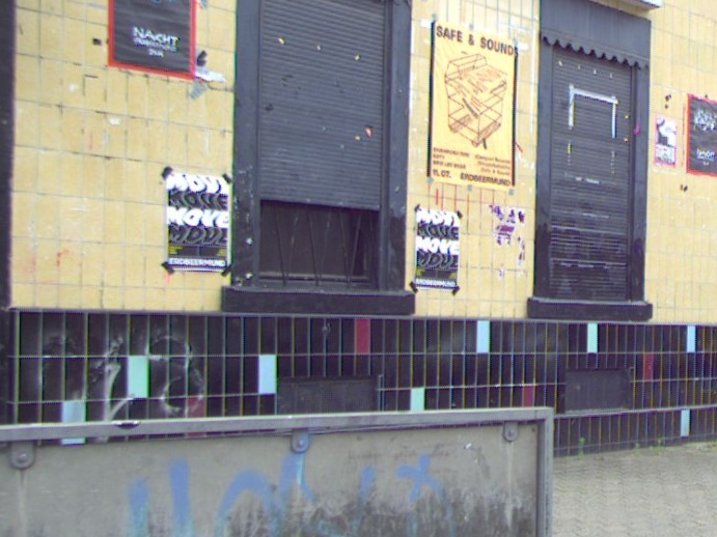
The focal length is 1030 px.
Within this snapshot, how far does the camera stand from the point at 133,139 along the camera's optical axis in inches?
266

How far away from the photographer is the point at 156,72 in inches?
269

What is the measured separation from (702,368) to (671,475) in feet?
6.99

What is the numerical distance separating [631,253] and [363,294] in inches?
115

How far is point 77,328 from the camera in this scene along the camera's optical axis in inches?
253

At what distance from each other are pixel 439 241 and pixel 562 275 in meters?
1.37

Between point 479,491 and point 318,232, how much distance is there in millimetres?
2183

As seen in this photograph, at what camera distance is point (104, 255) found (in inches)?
262

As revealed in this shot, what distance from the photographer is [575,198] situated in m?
8.81

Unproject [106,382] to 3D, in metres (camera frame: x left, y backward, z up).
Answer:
(1.46, -6.47, -0.66)

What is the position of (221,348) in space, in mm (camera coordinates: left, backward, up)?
(852, -6910, -508)

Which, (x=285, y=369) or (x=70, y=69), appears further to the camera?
(x=285, y=369)

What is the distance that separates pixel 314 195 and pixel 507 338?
1.96m

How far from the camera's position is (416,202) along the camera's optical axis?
7.88 meters

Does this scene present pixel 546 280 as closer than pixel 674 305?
Yes

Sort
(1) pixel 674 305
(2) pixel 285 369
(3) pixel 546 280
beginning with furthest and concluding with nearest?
(1) pixel 674 305, (3) pixel 546 280, (2) pixel 285 369

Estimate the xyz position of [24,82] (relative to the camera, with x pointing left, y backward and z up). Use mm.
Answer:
(1858, -6419, 1011)

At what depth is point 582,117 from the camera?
8.90m

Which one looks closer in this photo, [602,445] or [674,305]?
[602,445]

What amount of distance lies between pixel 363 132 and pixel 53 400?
282cm

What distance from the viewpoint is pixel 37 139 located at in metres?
6.46

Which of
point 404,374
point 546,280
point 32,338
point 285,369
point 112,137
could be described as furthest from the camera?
point 546,280

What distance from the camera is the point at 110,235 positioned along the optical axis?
669 cm
